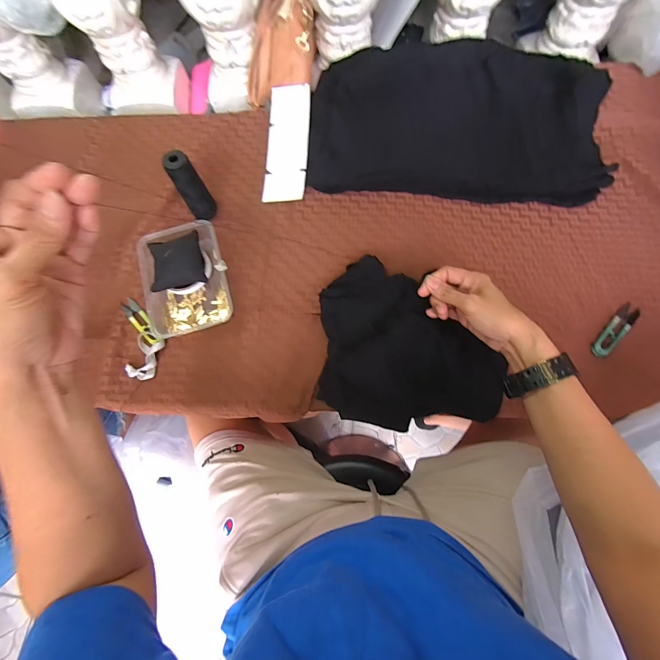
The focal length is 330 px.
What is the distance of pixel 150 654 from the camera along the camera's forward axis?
9.22 inches

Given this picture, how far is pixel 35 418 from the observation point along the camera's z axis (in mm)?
227

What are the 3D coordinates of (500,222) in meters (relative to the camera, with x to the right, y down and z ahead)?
(0.278, -0.175, 0.540)

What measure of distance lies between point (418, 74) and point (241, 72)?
13.29 inches

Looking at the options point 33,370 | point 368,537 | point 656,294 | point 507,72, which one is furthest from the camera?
point 507,72

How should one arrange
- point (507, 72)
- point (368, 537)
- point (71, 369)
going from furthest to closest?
point (507, 72), point (368, 537), point (71, 369)

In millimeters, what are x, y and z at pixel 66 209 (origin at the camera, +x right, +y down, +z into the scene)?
(-160, -73, 201)

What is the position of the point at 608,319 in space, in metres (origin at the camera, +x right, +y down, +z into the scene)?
(0.407, -0.015, 0.484)

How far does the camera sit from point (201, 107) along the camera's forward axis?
0.749 meters

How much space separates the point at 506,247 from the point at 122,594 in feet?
2.051

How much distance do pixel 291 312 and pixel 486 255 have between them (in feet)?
1.059

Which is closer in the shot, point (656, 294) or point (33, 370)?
point (33, 370)

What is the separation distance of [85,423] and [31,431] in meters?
0.034

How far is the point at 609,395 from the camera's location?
462 millimetres

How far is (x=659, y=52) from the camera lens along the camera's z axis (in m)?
0.519

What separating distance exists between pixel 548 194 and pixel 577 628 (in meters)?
0.567

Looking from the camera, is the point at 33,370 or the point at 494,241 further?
the point at 494,241

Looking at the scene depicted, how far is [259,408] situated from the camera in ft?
1.563

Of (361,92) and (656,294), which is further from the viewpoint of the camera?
(361,92)

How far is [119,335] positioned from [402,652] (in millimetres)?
501

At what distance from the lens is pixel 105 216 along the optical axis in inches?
21.55

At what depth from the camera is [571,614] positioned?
0.340 meters

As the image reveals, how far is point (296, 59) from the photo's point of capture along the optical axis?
58.0 cm
